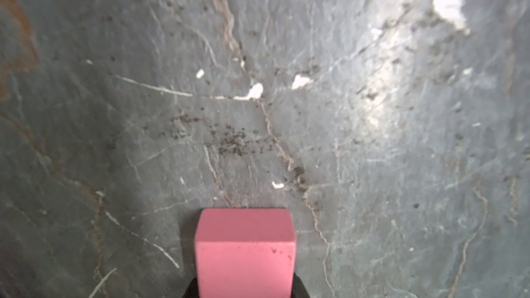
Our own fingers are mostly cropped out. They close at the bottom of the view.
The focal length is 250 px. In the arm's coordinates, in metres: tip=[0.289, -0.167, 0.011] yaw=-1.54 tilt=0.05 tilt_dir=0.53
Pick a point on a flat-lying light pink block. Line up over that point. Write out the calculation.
Flat-lying light pink block: at (245, 239)
Going straight down, the gripper lands at: (246, 295)
Error right in the picture ≈ 0.000 m
Error up in the picture ≈ 0.037 m
Picture right, in the arm's axes = (cos(yaw), sin(yaw)) = (cos(-1.54), sin(-1.54)) = (0.031, -1.000)
Picture up, in the arm's axes = (-sin(yaw), cos(yaw)) = (1.000, 0.031)
Move = error right * picture right + error up * picture up = 0.000 * (0.031, -1.000) + 0.037 * (1.000, 0.031) = (0.037, 0.001) m
Target = tip + move = (0.289, -0.167) + (0.037, 0.001) = (0.326, -0.166) m
Length of the move = sqrt(0.037^2 + 0.001^2) = 0.037 m
Lined up before the move (within 0.02 m)? 0.037 >= 0.02, so no
